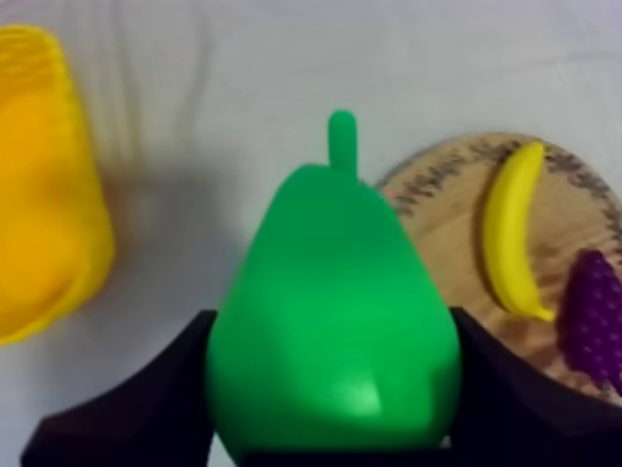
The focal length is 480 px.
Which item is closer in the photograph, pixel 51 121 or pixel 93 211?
pixel 93 211

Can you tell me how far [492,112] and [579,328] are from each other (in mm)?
218

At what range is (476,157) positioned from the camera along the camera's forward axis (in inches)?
16.14

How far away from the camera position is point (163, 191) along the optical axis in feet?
1.361

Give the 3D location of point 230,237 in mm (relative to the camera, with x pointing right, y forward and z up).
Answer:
(-70, 413, -4)

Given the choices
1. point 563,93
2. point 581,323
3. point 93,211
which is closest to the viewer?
point 93,211

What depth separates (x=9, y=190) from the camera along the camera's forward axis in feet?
1.268

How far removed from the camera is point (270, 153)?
41.7cm

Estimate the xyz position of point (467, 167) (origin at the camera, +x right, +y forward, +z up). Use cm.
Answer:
(13.8, 40.8, 5.9)

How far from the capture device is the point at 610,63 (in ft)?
1.427

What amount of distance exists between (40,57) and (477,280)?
415mm

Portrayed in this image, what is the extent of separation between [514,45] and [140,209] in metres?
0.399

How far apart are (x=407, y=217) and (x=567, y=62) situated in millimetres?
256

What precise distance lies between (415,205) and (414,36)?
0.169 m

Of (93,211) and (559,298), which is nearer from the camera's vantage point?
(93,211)

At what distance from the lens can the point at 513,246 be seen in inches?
15.12

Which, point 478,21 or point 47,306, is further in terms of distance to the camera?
point 478,21

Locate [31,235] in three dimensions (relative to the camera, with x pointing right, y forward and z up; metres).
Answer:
(-0.259, 0.391, -0.001)

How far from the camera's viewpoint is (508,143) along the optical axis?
16.32 inches

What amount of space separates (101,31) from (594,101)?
0.517 metres

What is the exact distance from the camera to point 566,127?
0.427m

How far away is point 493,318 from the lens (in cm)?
40.8

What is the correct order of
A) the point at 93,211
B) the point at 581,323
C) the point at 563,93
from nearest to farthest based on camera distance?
the point at 93,211, the point at 581,323, the point at 563,93
